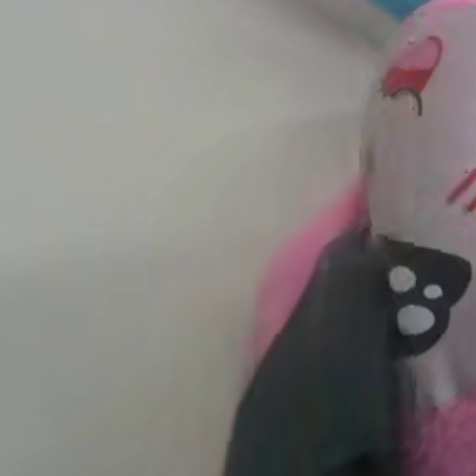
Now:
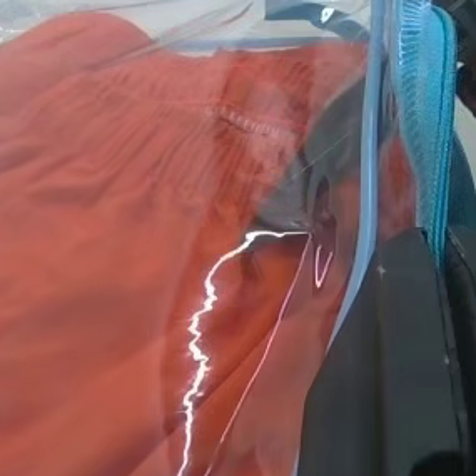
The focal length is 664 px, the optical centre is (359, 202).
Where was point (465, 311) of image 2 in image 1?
on the gripper
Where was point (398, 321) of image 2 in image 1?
on the gripper
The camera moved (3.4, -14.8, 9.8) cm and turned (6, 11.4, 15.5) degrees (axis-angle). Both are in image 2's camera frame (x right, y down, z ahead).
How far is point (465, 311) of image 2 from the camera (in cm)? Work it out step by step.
Same point in image 1: it moves with the camera, so can't triangulate
Depth by eye ≈ 7.3 cm
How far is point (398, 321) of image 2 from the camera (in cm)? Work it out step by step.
Same point in image 1: it moves with the camera, so can't triangulate
Depth by eye ≈ 6.8 cm
